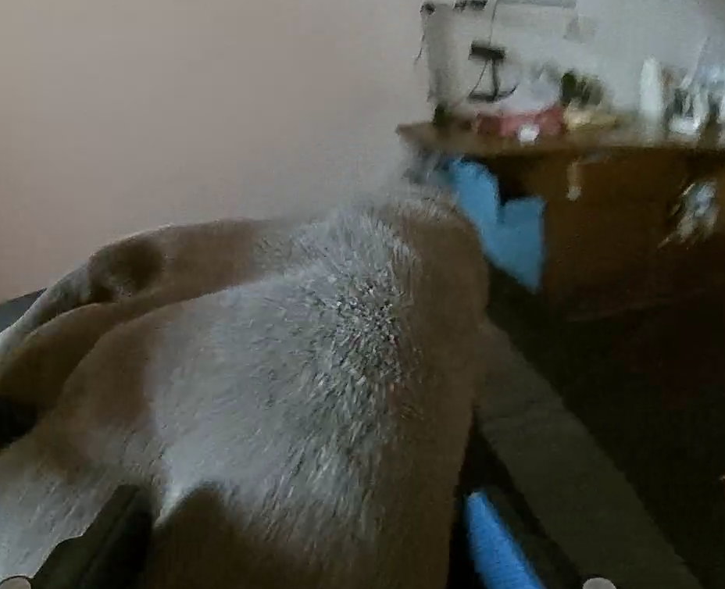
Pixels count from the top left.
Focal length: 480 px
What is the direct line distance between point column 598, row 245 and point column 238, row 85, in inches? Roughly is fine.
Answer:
46
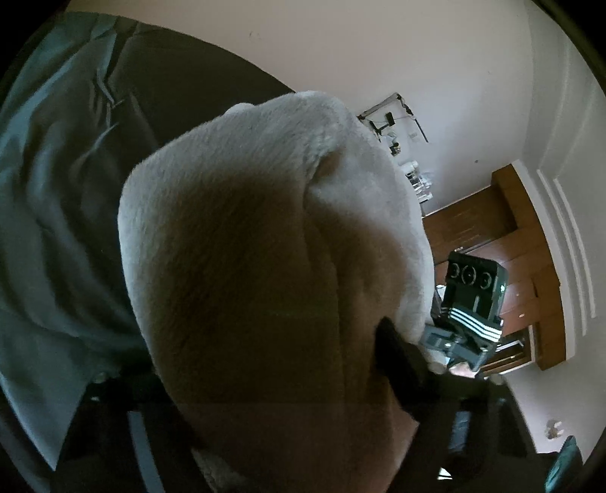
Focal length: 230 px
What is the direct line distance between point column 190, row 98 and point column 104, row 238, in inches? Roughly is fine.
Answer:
7
